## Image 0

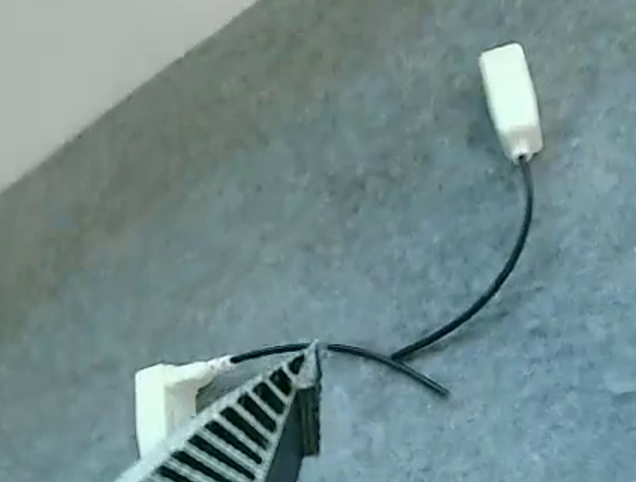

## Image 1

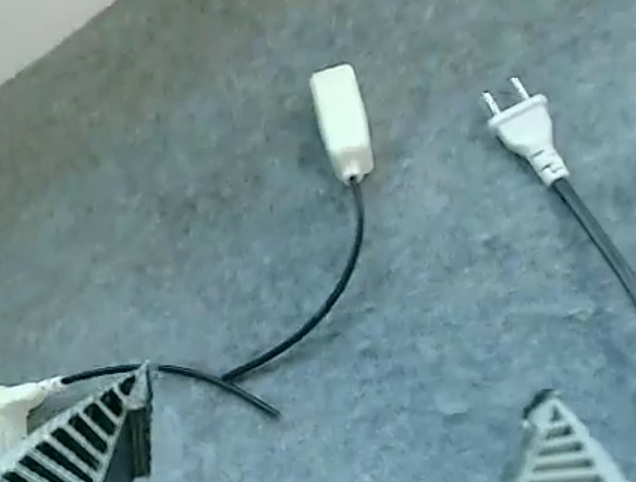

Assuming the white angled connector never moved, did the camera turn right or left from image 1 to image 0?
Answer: Left
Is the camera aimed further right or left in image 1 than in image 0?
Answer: Right
